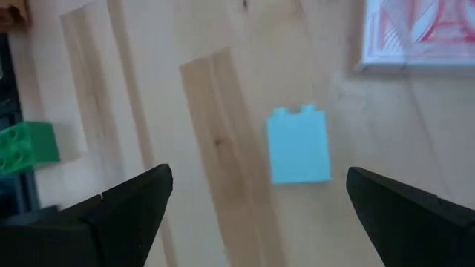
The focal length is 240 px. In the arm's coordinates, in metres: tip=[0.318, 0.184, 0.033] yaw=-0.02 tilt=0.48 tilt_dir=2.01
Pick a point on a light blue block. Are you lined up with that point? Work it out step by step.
Light blue block: pixel (298, 145)
Going straight down, the gripper lands at: (268, 170)
Gap right in the image ≈ 0.017 m
Gap up in the image ≈ 0.014 m
Image right, in the arm's axes = (cos(yaw), sin(yaw)) = (cos(-0.02), sin(-0.02)) = (1.000, -0.020)
Image up, in the arm's axes = (-sin(yaw), cos(yaw)) = (0.020, 1.000)
Move = gap right * image right + gap up * image up = 0.017 * (1.000, -0.020) + 0.014 * (0.020, 1.000) = (0.017, 0.014) m
Goal = tip + move = (0.318, 0.184) + (0.017, 0.014) = (0.335, 0.198) m
Distance to move = sqrt(0.017^2 + 0.014^2) = 0.022 m
Lined up (within 0.02 m)? 0.022 >= 0.02, so no
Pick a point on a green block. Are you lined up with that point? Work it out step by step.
Green block: pixel (27, 147)
Going straight down, the gripper lands at: (268, 170)
Gap right in the image ≈ -0.173 m
Gap up in the image ≈ 0.015 m
Image right, in the arm's axes = (cos(yaw), sin(yaw)) = (cos(-0.02), sin(-0.02)) = (1.000, -0.020)
Image up, in the arm's axes = (-sin(yaw), cos(yaw)) = (0.020, 1.000)
Move = gap right * image right + gap up * image up = -0.173 * (1.000, -0.020) + 0.015 * (0.020, 1.000) = (-0.173, 0.018) m
Goal = tip + move = (0.318, 0.184) + (-0.173, 0.018) = (0.145, 0.202) m
Distance to move = sqrt((-0.173)^2 + 0.018^2) = 0.174 m
Lined up (within 0.02 m)? 0.174 >= 0.02, so no
